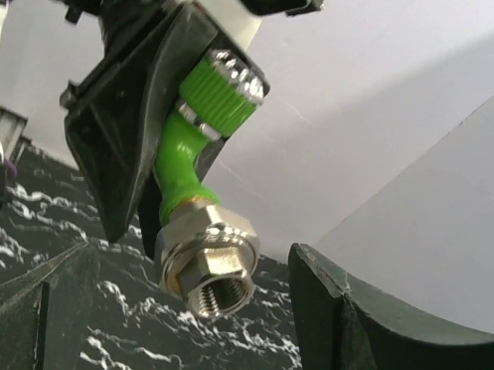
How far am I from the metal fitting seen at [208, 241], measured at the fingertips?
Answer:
about 0.3 in
